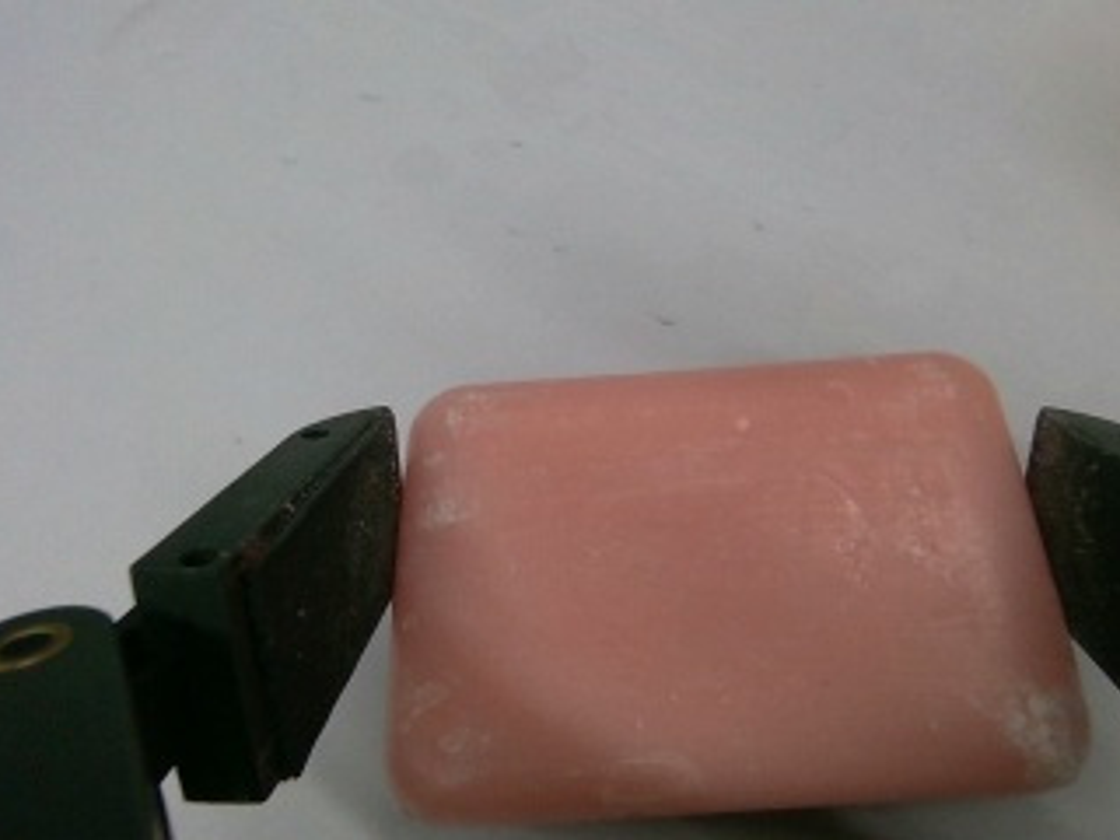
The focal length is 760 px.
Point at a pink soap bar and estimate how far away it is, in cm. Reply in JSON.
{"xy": [726, 603], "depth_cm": 7.6}
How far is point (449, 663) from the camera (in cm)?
7.6
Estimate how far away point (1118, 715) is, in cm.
10.2
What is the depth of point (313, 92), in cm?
16.7
